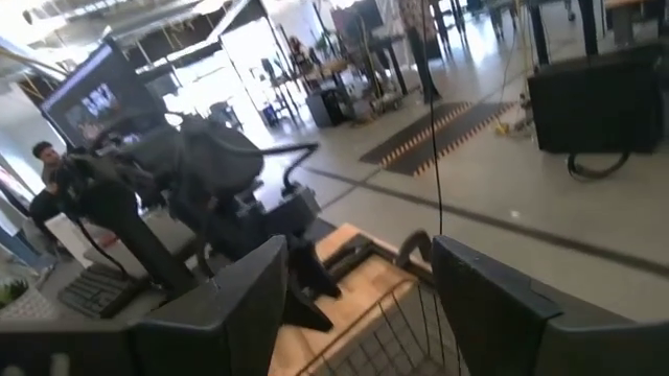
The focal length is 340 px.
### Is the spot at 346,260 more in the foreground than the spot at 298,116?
yes

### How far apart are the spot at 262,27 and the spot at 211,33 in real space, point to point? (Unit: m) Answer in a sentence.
They're about 0.79 m apart.

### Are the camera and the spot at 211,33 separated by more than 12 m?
no

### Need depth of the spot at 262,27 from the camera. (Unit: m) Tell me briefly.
Roughly 5.09 m from the viewpoint.

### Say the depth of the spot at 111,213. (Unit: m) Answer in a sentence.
It's roughly 0.51 m from the lens.

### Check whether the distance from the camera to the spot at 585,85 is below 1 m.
no

